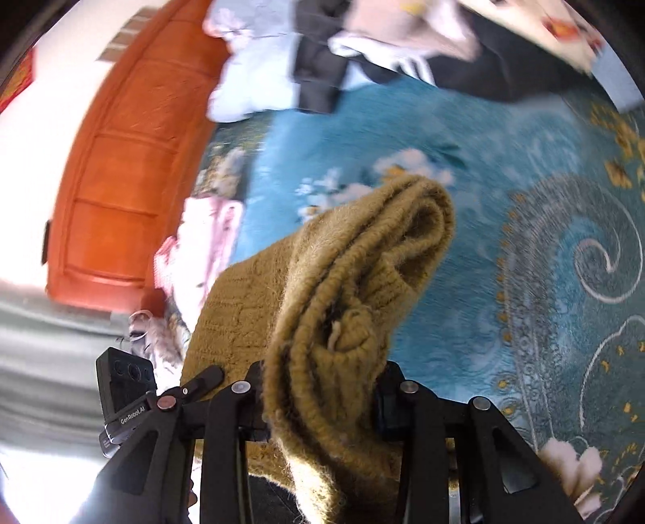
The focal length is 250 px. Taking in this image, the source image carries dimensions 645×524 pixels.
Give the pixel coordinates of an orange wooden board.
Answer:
(121,161)

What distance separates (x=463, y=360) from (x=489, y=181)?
6.33 inches

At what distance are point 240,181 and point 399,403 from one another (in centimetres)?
58.2

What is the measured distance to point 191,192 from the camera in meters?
0.858

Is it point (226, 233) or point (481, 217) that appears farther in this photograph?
point (226, 233)

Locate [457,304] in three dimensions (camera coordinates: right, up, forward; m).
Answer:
(0.117, -0.025, 0.190)

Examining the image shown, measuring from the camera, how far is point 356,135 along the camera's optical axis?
11.85 inches

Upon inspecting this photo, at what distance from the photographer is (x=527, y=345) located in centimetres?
13.9

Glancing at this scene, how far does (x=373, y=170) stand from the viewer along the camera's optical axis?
0.275 m

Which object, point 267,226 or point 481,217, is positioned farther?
point 267,226

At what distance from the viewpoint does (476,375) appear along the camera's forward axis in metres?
0.166

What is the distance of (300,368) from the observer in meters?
0.072

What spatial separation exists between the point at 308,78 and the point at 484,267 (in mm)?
359

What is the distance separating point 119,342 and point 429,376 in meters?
1.281

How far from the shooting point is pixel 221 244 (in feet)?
1.568

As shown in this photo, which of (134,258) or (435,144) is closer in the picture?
(435,144)

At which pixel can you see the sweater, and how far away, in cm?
(347, 290), 8.5 cm

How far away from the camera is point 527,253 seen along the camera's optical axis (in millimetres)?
149

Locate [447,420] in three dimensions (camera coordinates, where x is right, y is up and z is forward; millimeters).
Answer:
(42, -48, 64)
